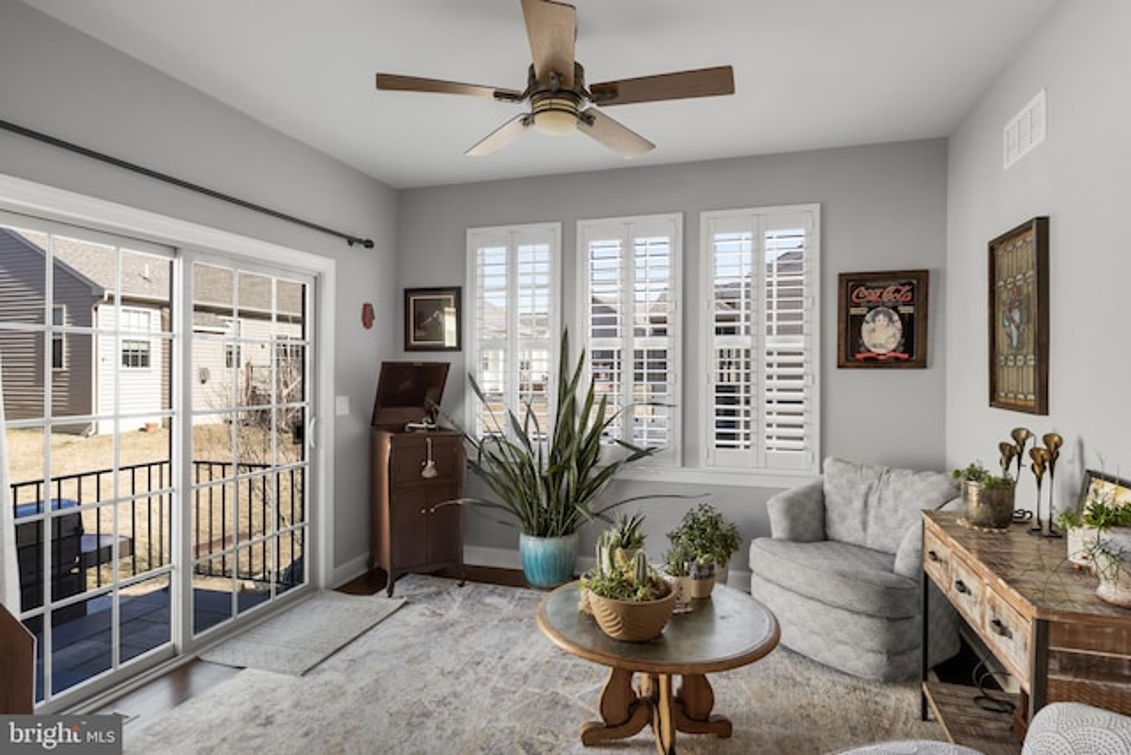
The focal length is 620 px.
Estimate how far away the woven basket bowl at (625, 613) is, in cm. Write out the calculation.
Edges: (591, 614), (672, 615)
Actual span ≈ 26.0 cm
Span in the image = sqrt((672 - 591)^2 + (615 - 614)^2) = 81 px
Depth = focal length * actual span / span in the image = 620 * 26.0 / 81 = 199.0 cm
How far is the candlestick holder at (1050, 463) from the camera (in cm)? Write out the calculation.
Edges: (1051, 432), (1047, 536)
Actual span ≈ 36.8 cm
Span in the image = sqrt((1051 - 1047)^2 + (536 - 432)^2) = 104 px
Depth = focal length * actual span / span in the image = 620 * 36.8 / 104 = 219.4 cm
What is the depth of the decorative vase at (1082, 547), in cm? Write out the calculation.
Edges: (1083, 526), (1083, 567)
Actual span ≈ 11.1 cm
Span in the image = 567 - 526 = 41 px
Depth = focal length * actual span / span in the image = 620 * 11.1 / 41 = 167.9 cm
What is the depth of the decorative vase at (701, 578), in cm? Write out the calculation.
Edges: (703, 561), (703, 599)
Actual span ≈ 14.7 cm
Span in the image = 599 - 561 = 38 px
Depth = focal length * actual span / span in the image = 620 * 14.7 / 38 = 239.8 cm
